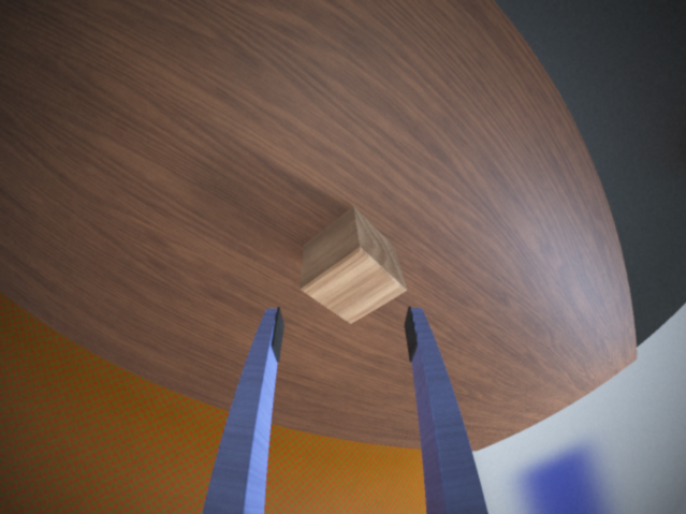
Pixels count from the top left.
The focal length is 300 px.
Query: Which of these two is further from the camera: the block at (351, 267), point (413, 509)? Tell me briefly.
Result: That would be point (413, 509).
Query: Measured from the camera, is point (643, 163) farther than point (579, 8)? (yes/no)
Result: Yes.
Query: Which object has the greater depth, point (110, 305) or point (320, 209)? Tell me briefly.
Result: Point (110, 305) is deeper.
Query: Which one is closer up, point (253, 193) or point (407, 94)? Tell me briefly.
Result: Point (407, 94) is closest.
